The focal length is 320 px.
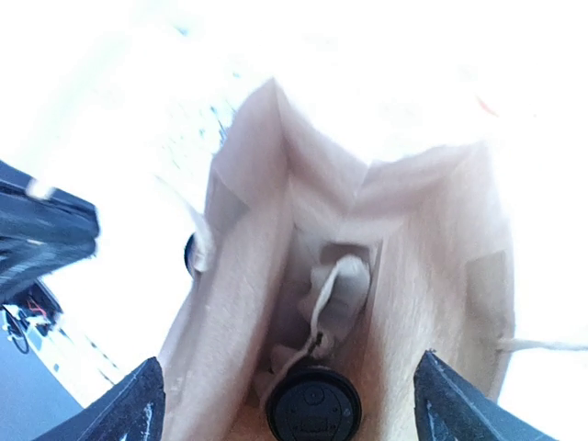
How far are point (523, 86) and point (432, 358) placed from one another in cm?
56.4

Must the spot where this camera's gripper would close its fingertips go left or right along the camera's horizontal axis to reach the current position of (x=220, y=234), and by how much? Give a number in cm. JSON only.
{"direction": "left", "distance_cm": 3.2}

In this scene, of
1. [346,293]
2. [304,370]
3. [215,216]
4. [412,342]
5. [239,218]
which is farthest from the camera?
[346,293]

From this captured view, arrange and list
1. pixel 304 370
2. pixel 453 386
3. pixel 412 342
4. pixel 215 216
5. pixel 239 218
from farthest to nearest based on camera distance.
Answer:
pixel 304 370, pixel 412 342, pixel 239 218, pixel 215 216, pixel 453 386

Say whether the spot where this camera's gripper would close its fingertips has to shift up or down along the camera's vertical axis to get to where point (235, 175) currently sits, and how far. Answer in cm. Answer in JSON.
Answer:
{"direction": "up", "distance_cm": 7.1}

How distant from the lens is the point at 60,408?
38.6 cm

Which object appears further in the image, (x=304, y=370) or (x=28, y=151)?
(x=28, y=151)

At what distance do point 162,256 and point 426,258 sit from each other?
364mm

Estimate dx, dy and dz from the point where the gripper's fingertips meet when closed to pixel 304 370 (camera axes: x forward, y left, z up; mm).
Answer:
(167, -15, -84)

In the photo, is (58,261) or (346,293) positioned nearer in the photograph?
(58,261)

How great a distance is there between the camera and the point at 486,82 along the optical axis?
436 mm

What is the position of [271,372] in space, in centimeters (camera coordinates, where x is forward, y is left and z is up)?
(32.7, 1.6, -17.3)

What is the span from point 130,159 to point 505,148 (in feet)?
1.72

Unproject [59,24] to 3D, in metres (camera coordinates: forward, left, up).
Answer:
(0.435, 0.451, 0.385)

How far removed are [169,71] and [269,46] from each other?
0.20 meters

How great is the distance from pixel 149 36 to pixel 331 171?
0.63 meters

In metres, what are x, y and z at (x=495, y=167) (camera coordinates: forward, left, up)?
(0.122, -0.096, 0.023)

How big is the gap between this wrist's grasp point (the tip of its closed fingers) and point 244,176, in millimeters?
97

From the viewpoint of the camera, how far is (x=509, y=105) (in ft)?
1.39

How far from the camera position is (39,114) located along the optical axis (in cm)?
50.0

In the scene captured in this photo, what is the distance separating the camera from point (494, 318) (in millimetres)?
111

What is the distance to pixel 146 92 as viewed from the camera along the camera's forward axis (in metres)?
0.52

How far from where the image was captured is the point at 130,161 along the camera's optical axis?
487mm

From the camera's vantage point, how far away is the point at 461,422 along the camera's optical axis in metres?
0.06

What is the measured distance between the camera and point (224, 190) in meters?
0.14

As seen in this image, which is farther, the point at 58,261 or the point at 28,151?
the point at 28,151

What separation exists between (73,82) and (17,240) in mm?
679
